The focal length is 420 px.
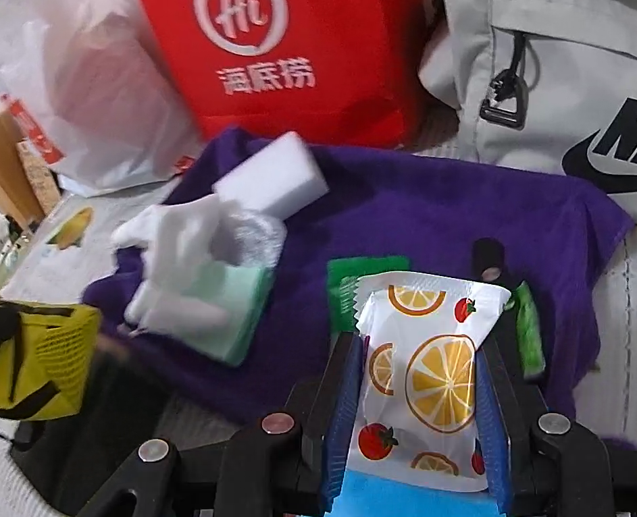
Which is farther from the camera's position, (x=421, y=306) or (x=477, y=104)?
(x=477, y=104)

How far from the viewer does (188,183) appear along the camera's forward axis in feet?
1.202

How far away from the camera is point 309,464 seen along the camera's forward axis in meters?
0.073

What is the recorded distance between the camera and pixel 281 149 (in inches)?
12.03

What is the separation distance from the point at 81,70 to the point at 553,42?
40.7 centimetres

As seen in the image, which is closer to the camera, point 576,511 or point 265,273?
point 576,511

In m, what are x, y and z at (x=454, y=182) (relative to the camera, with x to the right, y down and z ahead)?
(0.095, -0.054, 0.279)

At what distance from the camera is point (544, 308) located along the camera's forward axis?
0.678 ft

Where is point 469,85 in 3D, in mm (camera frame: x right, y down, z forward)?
(103, -124, 262)

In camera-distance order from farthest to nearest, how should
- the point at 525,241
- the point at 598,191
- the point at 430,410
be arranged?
the point at 525,241, the point at 598,191, the point at 430,410

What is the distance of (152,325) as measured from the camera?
0.267 meters

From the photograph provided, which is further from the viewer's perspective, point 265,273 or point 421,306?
point 265,273

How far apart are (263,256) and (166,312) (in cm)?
7.8

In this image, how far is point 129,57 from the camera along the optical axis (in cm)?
37.1

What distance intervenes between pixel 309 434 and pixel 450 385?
53 mm

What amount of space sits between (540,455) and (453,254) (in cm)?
21.5

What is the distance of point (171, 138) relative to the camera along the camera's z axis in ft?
1.386

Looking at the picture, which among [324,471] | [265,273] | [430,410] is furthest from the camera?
[265,273]

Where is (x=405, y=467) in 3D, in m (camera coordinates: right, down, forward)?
(0.023, 0.062, 0.110)

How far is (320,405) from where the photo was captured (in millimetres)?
85

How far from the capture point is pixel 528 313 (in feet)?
0.652

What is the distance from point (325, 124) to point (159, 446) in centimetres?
31.1

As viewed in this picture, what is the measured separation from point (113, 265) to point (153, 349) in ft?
0.542
